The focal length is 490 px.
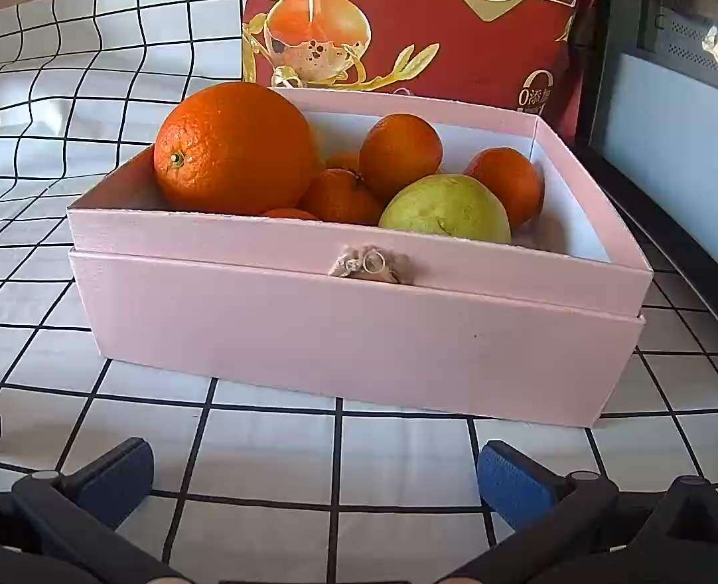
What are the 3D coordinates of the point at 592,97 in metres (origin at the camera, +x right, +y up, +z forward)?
(0.177, 0.147, 0.322)

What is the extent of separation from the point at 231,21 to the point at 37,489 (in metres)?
0.414

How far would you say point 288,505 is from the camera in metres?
0.137

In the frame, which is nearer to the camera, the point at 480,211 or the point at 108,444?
the point at 108,444

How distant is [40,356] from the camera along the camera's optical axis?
0.595 feet

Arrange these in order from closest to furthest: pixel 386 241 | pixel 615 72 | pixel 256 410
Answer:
pixel 386 241 < pixel 256 410 < pixel 615 72

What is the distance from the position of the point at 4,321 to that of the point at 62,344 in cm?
4.7

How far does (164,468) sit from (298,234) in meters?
0.086

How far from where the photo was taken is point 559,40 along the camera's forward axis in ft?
0.882

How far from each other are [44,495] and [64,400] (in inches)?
4.54

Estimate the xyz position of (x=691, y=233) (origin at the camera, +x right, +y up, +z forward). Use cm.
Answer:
(18.5, 3.5, 22.8)

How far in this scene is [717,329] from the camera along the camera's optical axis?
8.99 inches

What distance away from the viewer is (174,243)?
149 millimetres

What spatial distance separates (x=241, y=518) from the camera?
132mm

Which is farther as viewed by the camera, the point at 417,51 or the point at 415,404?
the point at 417,51

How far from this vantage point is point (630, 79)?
0.940ft

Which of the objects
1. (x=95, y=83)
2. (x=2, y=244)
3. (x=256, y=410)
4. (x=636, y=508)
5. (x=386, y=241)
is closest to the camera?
(x=636, y=508)

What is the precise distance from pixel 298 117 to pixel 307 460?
13.8 centimetres

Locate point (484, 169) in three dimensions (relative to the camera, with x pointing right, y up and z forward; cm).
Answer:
(7.2, 7.0, 27.1)

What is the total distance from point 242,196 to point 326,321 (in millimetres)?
65

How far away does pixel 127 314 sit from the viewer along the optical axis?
0.167m

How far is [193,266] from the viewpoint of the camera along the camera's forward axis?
150 mm
